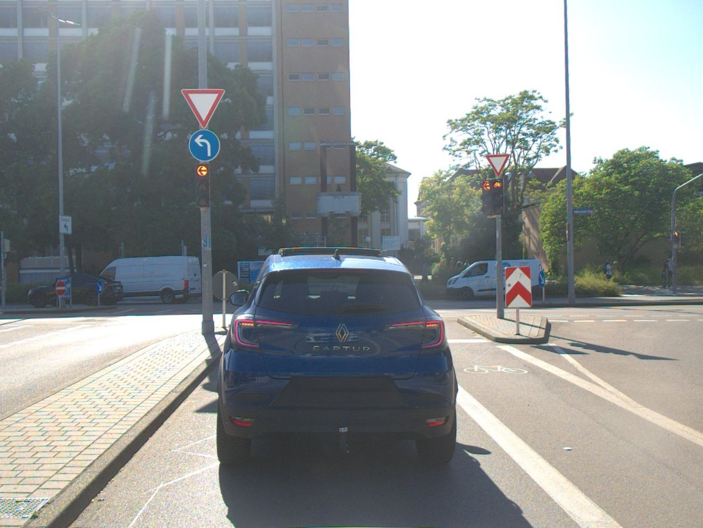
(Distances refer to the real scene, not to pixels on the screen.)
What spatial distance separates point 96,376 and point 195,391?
1.30m

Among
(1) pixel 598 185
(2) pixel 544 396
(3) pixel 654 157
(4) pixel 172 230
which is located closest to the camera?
(2) pixel 544 396

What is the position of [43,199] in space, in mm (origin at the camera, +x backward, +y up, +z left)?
(-48265, 4148, 20668)

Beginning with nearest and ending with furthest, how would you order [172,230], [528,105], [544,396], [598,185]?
[544,396] < [598,185] < [172,230] < [528,105]

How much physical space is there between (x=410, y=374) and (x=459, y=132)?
6991 centimetres

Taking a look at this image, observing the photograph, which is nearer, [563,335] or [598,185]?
[563,335]

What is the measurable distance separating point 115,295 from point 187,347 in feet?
85.7

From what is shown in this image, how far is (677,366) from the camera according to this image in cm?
1074

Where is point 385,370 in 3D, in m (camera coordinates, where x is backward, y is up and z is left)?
(-4.98, -0.69, -0.23)

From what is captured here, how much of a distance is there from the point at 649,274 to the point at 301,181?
41.9 metres

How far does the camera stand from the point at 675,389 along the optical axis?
8839 millimetres

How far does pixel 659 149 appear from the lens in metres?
48.1

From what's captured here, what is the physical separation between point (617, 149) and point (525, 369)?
135ft

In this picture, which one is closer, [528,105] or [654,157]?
[654,157]

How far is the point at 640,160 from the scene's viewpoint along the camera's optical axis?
4352 centimetres

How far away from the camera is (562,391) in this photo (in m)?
8.69

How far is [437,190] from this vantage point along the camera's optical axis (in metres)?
79.1

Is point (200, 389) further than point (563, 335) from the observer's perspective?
No

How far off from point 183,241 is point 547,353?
43455mm

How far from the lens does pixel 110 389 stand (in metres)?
7.83

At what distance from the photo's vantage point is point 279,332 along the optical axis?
197 inches

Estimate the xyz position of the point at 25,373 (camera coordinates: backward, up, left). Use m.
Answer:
(-10.16, -1.47, 4.60)

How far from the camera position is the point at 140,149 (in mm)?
50187
